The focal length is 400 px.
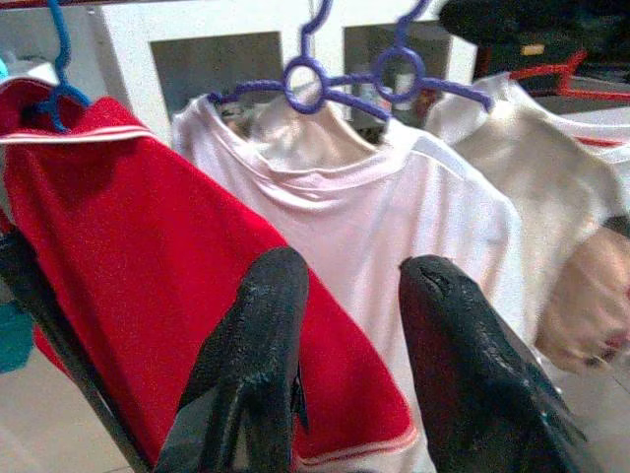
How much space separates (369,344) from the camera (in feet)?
0.84

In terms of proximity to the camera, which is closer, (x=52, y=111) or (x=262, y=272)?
(x=262, y=272)

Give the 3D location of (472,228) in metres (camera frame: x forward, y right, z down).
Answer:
(0.286, 0.110, -0.005)

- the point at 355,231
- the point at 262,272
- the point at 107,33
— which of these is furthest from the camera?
the point at 107,33

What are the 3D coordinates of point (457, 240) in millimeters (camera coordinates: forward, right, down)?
(295, 102, 4)

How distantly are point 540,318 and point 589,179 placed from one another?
13.6 centimetres

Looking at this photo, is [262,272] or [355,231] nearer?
[262,272]

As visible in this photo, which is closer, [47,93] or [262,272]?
[262,272]

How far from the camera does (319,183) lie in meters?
0.33

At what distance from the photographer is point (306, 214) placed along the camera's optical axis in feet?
1.15

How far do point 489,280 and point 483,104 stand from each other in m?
0.14

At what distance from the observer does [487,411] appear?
0.06 m

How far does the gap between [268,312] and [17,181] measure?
0.33 metres

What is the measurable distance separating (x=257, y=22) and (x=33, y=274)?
2.171 ft

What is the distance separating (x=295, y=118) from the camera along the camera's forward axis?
38.1cm

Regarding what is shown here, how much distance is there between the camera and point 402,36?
310 mm

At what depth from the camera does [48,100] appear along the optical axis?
28.8cm

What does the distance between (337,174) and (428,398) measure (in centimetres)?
24.9

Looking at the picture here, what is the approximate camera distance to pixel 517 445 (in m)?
0.06

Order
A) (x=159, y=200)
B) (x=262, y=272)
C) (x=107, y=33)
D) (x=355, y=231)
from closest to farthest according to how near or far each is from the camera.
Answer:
(x=262, y=272), (x=159, y=200), (x=355, y=231), (x=107, y=33)

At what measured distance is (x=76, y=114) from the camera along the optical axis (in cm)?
29.7

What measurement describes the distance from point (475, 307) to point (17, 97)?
13.52 inches

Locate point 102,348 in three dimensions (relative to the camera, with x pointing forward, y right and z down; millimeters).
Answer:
(390, -212, 110)
